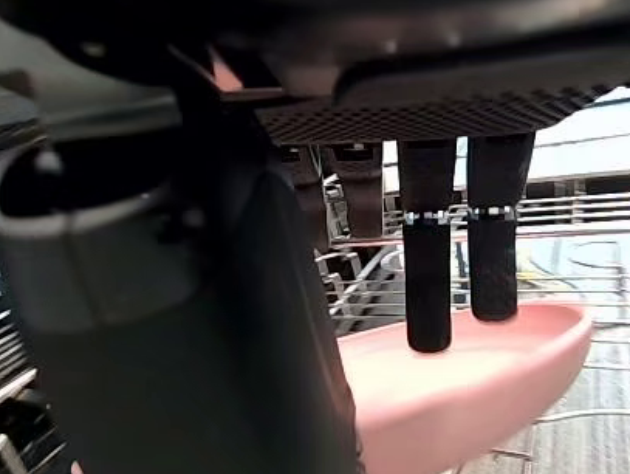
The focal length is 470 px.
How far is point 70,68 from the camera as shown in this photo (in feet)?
0.175

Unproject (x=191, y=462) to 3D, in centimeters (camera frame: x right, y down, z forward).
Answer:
(-1.4, 2.6, 5.5)

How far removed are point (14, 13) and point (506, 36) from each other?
0.048m

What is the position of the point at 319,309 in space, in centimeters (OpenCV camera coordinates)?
(0.1, 1.0, 6.8)

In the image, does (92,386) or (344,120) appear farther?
(344,120)

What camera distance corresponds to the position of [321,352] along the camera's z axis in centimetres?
6.5

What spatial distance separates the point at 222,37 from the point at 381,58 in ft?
0.057

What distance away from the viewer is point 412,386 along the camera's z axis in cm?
11.7

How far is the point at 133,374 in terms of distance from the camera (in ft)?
0.169

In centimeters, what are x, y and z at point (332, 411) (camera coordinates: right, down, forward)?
(0.2, 2.5, 6.5)

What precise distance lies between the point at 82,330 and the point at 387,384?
0.092m

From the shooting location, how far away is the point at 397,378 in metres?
0.131

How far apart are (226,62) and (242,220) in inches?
0.74

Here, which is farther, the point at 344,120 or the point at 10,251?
the point at 344,120

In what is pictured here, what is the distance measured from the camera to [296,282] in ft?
0.201

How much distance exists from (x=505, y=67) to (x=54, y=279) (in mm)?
53

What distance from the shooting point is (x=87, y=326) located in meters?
0.050

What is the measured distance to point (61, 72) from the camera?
5.3 cm

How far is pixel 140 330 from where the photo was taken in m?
0.050
